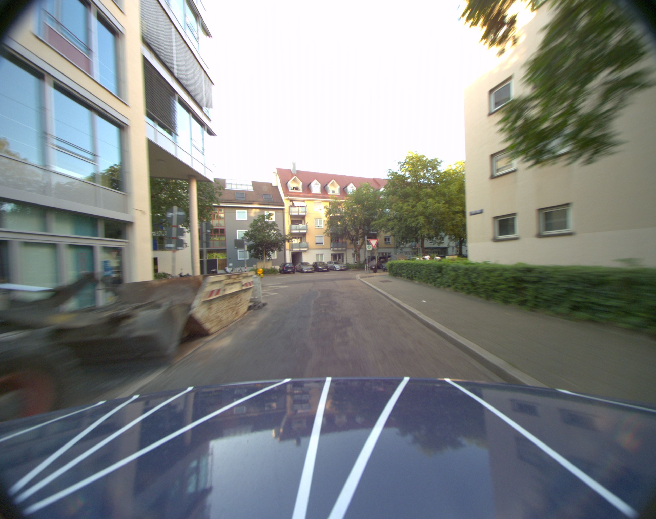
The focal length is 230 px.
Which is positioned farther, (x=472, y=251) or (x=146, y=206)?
(x=472, y=251)

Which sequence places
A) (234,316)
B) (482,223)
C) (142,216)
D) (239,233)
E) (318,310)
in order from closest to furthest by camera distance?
1. (234,316)
2. (318,310)
3. (142,216)
4. (482,223)
5. (239,233)

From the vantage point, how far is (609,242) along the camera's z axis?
701 centimetres

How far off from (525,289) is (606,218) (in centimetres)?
428

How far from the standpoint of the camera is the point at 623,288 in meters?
3.73

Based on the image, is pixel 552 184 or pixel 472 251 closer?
pixel 552 184

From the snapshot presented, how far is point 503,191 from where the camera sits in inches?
381

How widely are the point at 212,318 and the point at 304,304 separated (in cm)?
387

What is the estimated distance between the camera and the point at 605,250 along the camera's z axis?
23.2ft

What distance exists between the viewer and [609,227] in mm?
6990

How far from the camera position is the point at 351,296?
10.3m

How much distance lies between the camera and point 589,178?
7369mm

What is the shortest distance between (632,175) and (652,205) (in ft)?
3.32

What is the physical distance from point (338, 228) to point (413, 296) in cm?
2458

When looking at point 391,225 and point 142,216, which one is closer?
point 142,216

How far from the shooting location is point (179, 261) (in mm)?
30946

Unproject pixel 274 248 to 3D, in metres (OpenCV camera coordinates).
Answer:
(-7.00, -1.76, 29.71)

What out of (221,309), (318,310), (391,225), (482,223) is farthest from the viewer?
(391,225)

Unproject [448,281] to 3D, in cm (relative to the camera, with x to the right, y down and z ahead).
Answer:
(492, 81, 950)

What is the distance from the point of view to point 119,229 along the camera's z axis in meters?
8.62

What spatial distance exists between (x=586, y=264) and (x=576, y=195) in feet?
7.55

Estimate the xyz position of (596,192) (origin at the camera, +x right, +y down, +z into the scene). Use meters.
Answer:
(8.39, -2.19, 7.24)

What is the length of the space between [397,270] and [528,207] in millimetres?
8407
